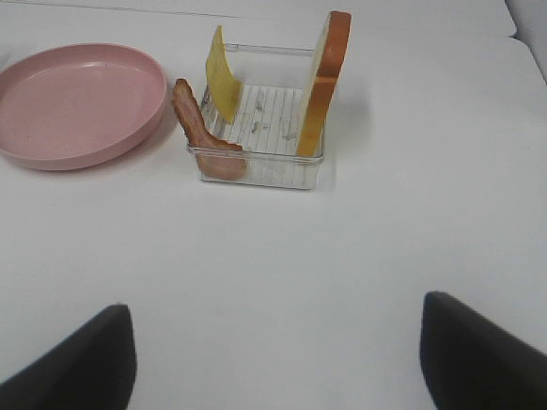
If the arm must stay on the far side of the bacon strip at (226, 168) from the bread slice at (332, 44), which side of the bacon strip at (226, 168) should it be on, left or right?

Left.

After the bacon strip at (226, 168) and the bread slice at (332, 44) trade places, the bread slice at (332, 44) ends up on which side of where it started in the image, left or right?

Left.

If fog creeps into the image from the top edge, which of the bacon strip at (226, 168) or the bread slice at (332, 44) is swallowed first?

The bread slice.

